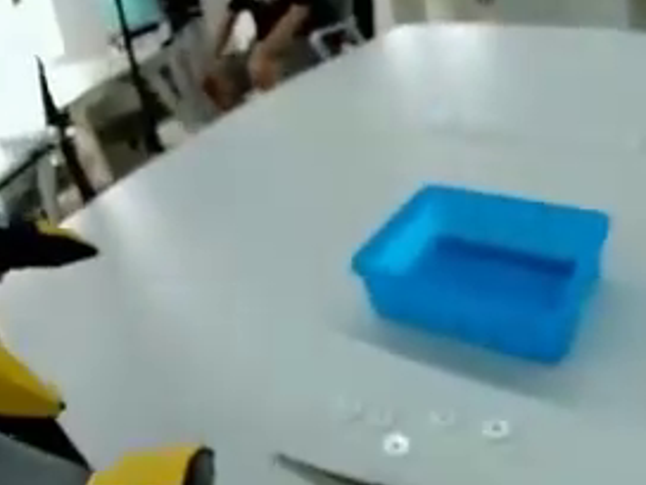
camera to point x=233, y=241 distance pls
55.5 cm
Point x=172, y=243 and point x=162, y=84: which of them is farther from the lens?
Point x=162, y=84
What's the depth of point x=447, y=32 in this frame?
107.9 cm
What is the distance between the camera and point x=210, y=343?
42.9 cm
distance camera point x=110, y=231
67.2 cm
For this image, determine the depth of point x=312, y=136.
74.1 cm
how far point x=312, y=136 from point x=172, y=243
27.3 cm
